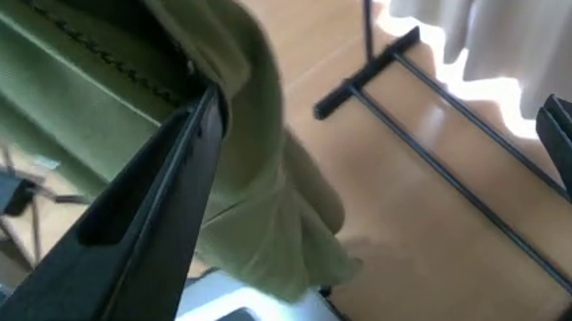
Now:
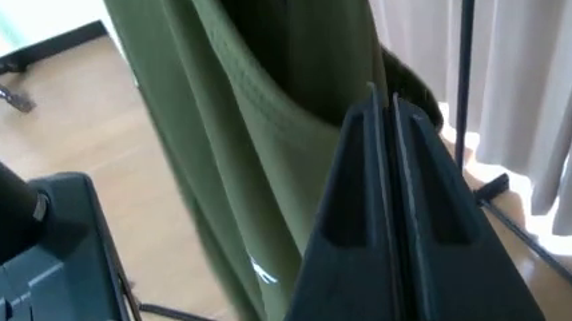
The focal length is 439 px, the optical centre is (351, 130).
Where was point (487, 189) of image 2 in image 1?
[398, 43]
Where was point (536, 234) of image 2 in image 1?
[445, 82]
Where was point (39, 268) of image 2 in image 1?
out of view
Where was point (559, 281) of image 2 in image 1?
[466, 124]
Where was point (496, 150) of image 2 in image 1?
[408, 3]
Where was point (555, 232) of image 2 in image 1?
[465, 78]
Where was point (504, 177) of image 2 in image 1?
[416, 30]
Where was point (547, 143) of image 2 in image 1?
out of view
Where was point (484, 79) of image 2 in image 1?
out of view
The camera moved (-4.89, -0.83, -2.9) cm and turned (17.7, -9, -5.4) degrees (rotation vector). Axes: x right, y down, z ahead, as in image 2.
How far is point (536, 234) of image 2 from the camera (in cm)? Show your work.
Match in image 1: (445, 82)
Lens distortion: small
Corrected for the turn = (445, 82) rotated by (-17.7, 9, 5.4) degrees = (521, 233)
Shift in x = 521 - 536 = -15 px
Pixels from centre = 521 - 351 = 170 px
Depth = (focal length * move right - pixels from centre * move ahead) / shift = (439 * (-4.89) - 170 * (-2.9)) / (-15) = (-2146.71 - (-493)) / (-15) = -1653.71 / (-15) = 110.2 cm
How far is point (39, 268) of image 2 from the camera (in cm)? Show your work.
Match in image 1: out of view, so can't triangulate
Estimated depth ~ 37.6 cm
